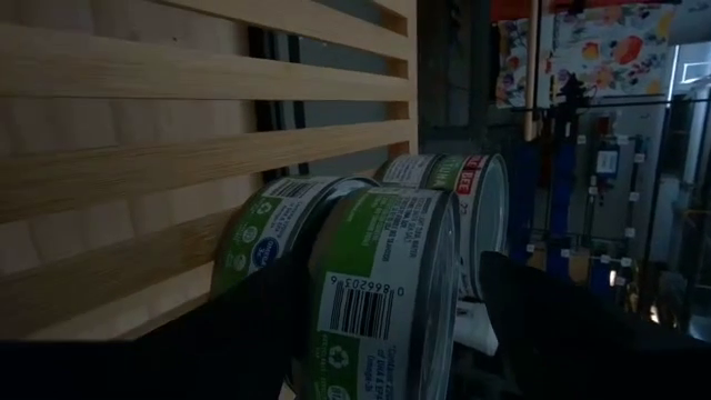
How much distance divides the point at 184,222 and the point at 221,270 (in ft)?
0.07

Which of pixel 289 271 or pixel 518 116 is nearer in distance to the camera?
pixel 289 271

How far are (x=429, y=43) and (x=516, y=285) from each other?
8.682 ft

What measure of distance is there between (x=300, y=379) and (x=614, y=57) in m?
4.14

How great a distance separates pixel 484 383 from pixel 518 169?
233.8 centimetres

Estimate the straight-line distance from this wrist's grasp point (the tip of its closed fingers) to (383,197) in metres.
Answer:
0.02

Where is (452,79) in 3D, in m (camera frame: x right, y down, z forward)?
(0.717, -0.930, 2.724)

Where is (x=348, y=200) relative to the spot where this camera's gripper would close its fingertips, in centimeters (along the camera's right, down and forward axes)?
(-1.4, -1.9, 0.7)

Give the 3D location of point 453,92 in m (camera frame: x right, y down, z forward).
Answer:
(0.735, -0.840, 2.761)

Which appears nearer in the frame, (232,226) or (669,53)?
(232,226)

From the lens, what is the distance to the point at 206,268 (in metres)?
0.12

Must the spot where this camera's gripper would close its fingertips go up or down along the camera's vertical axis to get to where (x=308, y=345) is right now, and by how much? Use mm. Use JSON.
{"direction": "down", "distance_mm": 19}

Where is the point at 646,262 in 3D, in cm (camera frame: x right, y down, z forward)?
(300.6, 63.2, 372.2)

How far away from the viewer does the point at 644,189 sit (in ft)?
11.51

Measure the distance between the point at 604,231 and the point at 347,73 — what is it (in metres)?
4.48

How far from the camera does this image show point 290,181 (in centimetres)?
13.6

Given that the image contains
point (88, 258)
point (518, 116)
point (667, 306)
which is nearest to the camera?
point (88, 258)

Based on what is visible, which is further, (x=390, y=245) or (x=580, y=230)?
(x=580, y=230)

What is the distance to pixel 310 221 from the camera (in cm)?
11.6

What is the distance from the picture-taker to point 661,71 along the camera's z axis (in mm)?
3174

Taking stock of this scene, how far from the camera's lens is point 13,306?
0.08 m

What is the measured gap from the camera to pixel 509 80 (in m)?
3.46

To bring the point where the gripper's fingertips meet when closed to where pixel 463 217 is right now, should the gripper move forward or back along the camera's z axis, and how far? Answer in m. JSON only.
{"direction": "forward", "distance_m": 0.070}

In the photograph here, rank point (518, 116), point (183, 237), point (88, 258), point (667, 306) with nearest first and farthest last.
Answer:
point (88, 258)
point (183, 237)
point (518, 116)
point (667, 306)

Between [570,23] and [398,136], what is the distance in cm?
390.5

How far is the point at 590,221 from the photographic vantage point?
3829mm

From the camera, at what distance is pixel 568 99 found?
2.44 meters
